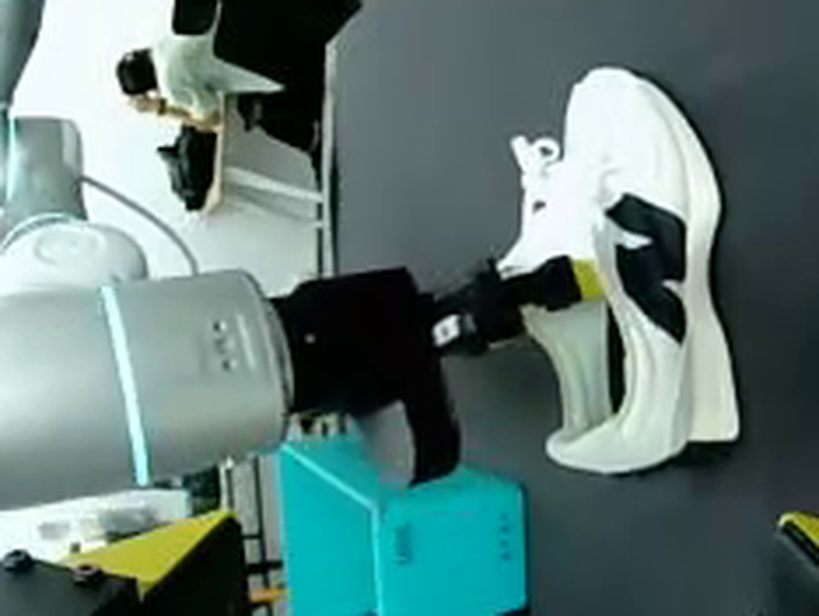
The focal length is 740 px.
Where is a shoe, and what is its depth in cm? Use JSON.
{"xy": [631, 141], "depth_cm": 48.6}
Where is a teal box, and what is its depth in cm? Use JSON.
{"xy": [404, 579], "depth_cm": 62.3}
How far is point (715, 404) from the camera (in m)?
0.46
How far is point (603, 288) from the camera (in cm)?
47.7
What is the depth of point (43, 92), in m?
2.95
